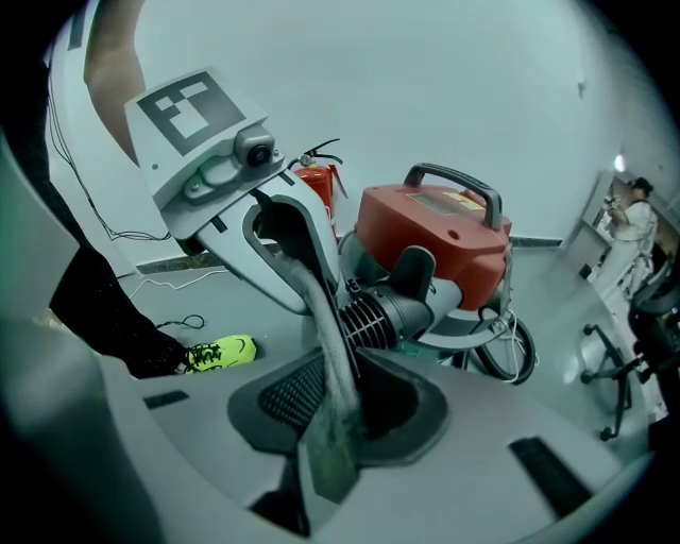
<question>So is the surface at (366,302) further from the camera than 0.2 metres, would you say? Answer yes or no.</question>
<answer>No</answer>
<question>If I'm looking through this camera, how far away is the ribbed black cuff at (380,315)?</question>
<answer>0.123 metres</answer>
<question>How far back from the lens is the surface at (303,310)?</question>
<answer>0.113 metres</answer>
